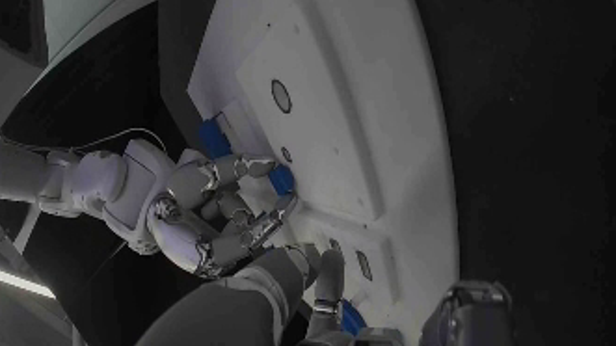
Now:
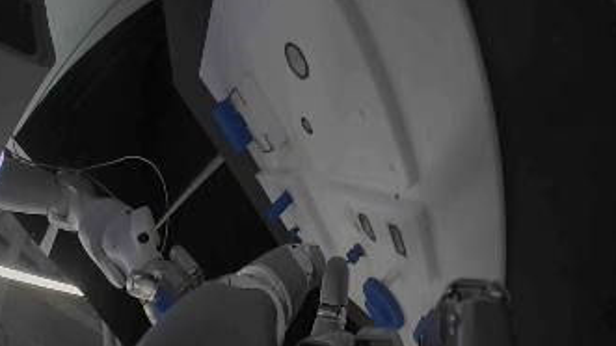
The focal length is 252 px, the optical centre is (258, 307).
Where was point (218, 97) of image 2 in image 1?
[204, 116]
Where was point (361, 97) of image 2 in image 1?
[337, 137]
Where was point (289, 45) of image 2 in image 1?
[275, 81]
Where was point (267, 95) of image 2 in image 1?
[251, 121]
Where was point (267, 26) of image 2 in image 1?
[256, 61]
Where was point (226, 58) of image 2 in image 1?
[215, 81]
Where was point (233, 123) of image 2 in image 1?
[217, 142]
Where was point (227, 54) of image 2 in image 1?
[217, 78]
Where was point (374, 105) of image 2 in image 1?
[348, 145]
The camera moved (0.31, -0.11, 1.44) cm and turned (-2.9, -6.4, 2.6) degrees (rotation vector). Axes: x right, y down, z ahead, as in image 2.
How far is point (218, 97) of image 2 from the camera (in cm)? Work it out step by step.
Match in image 1: (204, 116)
Lens distortion: too large to triangulate
Depth ~ 33.1 cm
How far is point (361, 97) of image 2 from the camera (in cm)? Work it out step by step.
Match in image 1: (337, 137)
Lens distortion: too large to triangulate
Depth ~ 11.2 cm
